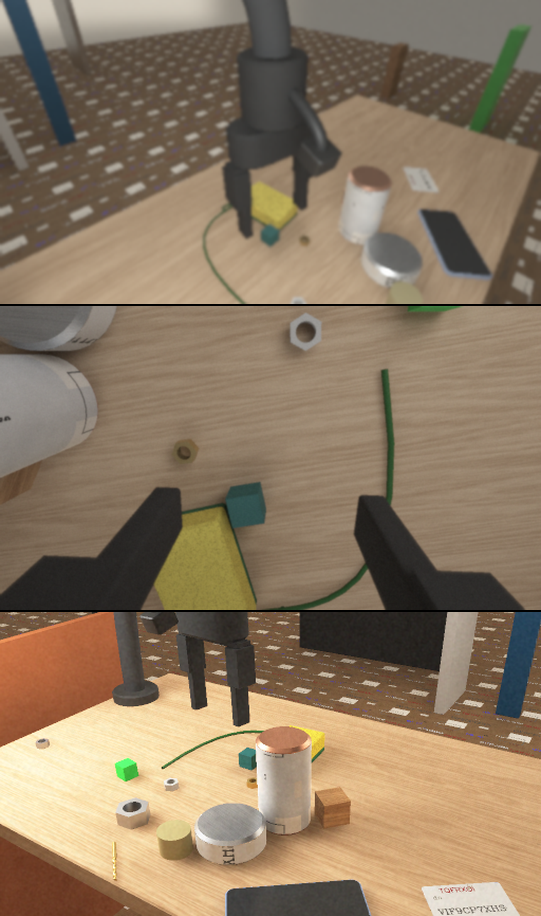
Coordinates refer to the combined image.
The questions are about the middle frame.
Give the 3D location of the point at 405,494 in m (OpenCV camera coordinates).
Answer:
(0.102, 0.028, 0.243)

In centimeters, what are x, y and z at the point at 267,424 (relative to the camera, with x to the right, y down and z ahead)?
(-0.2, -2.4, 23.2)

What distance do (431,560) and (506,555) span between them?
0.06 metres

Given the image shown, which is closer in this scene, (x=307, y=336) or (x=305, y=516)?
(x=307, y=336)

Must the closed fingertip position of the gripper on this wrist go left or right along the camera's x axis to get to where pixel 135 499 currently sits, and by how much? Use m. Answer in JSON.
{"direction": "left", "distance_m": 0.106}

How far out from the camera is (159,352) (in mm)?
220

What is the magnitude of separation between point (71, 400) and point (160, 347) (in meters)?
0.07

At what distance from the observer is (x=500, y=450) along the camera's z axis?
23.0 centimetres

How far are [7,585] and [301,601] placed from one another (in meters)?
0.26

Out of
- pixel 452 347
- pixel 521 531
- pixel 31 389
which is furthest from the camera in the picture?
pixel 521 531

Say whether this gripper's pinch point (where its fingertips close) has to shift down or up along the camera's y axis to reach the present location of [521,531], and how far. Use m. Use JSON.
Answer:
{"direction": "down", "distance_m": 0.031}

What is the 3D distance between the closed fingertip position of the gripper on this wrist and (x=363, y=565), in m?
0.14

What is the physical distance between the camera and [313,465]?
0.24m

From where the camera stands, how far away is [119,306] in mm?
213

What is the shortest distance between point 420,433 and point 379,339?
0.07 meters

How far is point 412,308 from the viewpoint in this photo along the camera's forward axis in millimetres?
198

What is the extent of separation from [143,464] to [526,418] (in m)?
0.28

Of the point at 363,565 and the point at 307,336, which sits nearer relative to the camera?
the point at 307,336

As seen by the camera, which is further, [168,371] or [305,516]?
[305,516]

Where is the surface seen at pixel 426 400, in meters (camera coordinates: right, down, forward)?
(0.107, -0.039, 0.222)

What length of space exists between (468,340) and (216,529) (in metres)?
0.21

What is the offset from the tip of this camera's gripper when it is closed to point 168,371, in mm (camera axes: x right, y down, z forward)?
(-70, -86, 71)

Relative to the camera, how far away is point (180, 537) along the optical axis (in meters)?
0.23

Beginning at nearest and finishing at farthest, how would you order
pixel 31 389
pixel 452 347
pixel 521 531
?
pixel 31 389, pixel 452 347, pixel 521 531

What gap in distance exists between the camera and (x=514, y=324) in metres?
0.20

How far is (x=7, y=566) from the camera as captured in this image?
0.28 m

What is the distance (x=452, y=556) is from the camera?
258 mm
